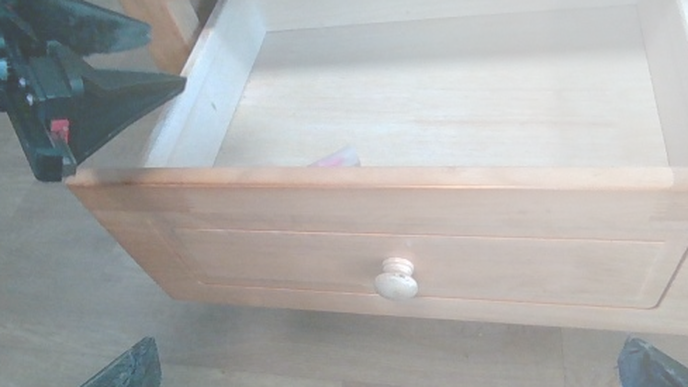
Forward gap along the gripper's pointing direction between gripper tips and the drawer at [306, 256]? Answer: ~21.2 cm
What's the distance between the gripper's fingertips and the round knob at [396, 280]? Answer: ~21.7 cm
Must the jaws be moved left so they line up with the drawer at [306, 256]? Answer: yes
